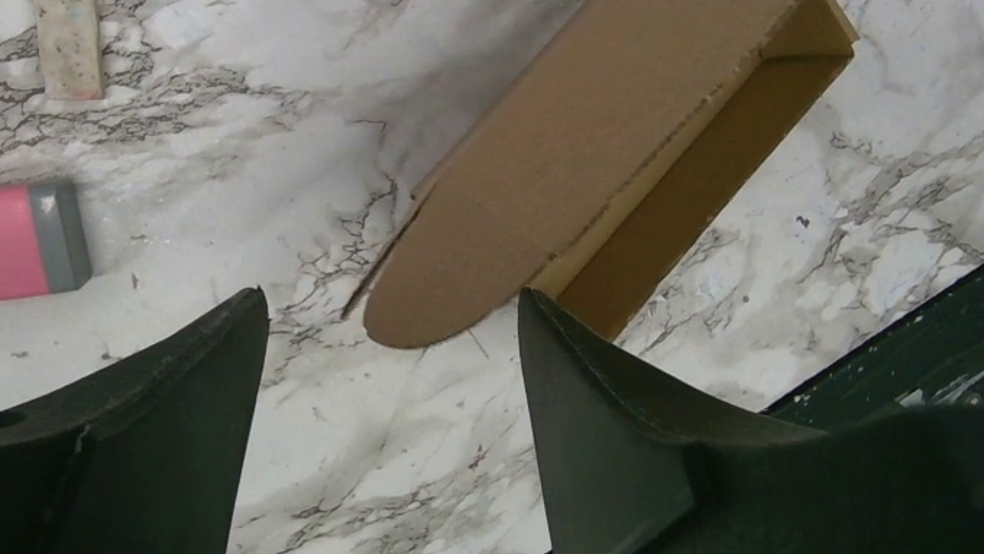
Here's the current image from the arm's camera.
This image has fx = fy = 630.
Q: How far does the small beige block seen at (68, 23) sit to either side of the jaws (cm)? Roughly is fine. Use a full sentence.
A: For the fingers to line up with the small beige block seen at (68, 23), the hand should shift 12cm left.
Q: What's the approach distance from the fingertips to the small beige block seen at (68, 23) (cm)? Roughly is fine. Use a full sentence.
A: Counting only the direction the gripper points, the small beige block seen at (68, 23) is ahead of the jaw tips by 13cm.
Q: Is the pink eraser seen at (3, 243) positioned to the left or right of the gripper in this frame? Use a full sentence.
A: From the hand's current position, the pink eraser seen at (3, 243) is to the left.
